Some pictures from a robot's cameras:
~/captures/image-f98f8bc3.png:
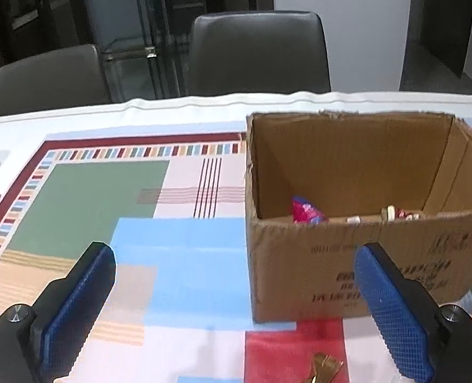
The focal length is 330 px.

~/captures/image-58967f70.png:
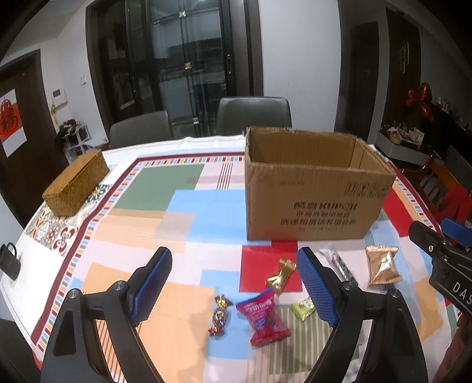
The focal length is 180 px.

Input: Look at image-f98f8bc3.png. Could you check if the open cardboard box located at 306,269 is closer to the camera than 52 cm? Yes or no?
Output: yes
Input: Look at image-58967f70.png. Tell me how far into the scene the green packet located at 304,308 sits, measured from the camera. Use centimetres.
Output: Along the camera's viewing axis, the green packet located at 304,308 is 20.6 cm out.
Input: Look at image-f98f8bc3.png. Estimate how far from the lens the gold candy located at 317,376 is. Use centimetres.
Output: The range from the camera to the gold candy located at 317,376 is 25.7 cm.
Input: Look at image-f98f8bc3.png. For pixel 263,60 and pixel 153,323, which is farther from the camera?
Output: Between pixel 263,60 and pixel 153,323, the more distant from the lens is pixel 263,60.
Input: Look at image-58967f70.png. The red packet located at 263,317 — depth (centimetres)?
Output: Looking through the camera, the red packet located at 263,317 is about 18.6 cm away.
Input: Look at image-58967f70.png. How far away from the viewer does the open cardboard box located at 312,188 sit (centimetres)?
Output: From where the picture was taken, the open cardboard box located at 312,188 is about 22.0 cm away.
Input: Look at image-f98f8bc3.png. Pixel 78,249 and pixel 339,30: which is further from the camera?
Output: Comparing pixel 78,249 with pixel 339,30, the object at greater depth is pixel 339,30.
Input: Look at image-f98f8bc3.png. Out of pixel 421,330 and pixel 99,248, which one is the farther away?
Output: Of pixel 421,330 and pixel 99,248, the more remote from the camera is pixel 99,248.
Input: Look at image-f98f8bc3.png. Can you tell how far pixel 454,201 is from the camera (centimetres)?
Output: Looking through the camera, pixel 454,201 is about 31.3 cm away.
